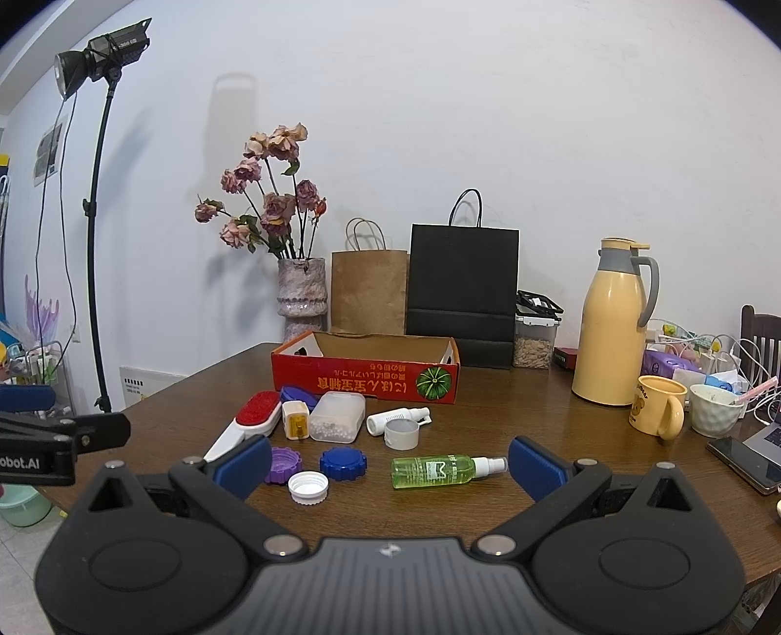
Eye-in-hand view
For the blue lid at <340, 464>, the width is 2.1in.
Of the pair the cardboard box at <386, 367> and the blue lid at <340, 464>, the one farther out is the cardboard box.
